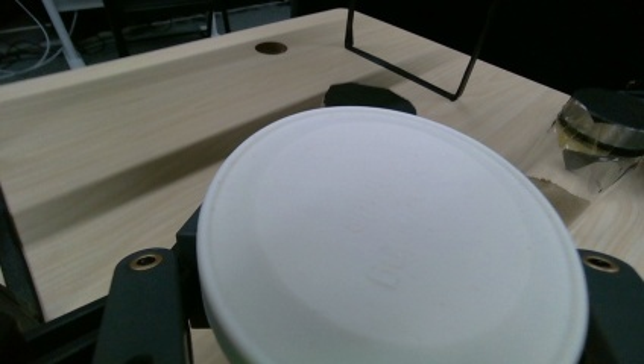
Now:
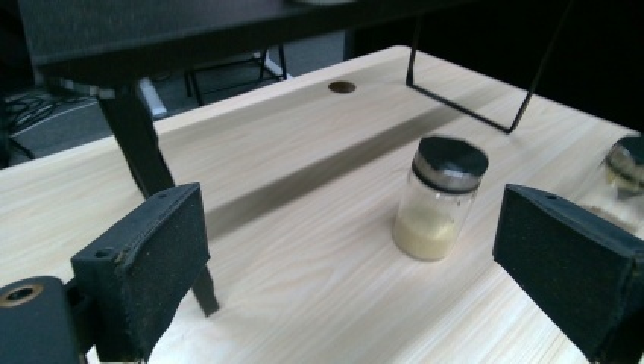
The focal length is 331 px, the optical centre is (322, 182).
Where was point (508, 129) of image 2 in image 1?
[453, 95]
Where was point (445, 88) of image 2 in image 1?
[388, 52]
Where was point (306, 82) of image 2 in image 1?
[232, 41]
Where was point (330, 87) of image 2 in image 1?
[257, 47]
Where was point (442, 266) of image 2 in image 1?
hidden
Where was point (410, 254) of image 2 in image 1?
hidden
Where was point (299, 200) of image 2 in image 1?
[196, 177]
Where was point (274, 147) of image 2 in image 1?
[175, 113]
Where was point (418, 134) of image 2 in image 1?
hidden
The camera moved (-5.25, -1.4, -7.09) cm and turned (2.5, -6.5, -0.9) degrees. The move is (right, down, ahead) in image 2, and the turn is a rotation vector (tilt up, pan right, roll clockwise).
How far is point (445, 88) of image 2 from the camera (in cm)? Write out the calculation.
Same point in image 1: (388, 52)
Lens distortion: small
With the camera's turn undone = (388, 52) rotated by (-2.5, 6.5, 0.9) degrees = (429, 66)
Parallax in y = 66 - 88 = -22 px
Pixels from centre = 66 - 182 = -116 px
Depth = (focal length * move down - pixels from centre * move ahead) / parallax = (331 * (-1.4) - (-116) * (-7.09)) / (-22) = (-463.4 - 822.44) / (-22) = -1285.84 / (-22) = 58.4 cm
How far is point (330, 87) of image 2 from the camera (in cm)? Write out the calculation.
Same point in image 1: (257, 47)
Lens distortion: small
With the camera's turn undone = (257, 47) rotated by (-2.5, 6.5, 0.9) degrees = (298, 65)
Parallax in x = 298 - 330 = -32 px
Pixels from centre = 298 - 322 = -24 px
Depth = (focal length * move right - pixels from centre * move ahead) / parallax = (331 * (-5.25) - (-24) * (-7.09)) / (-32) = (-1737.75 - 170.16) / (-32) = -1907.91 / (-32) = 59.6 cm
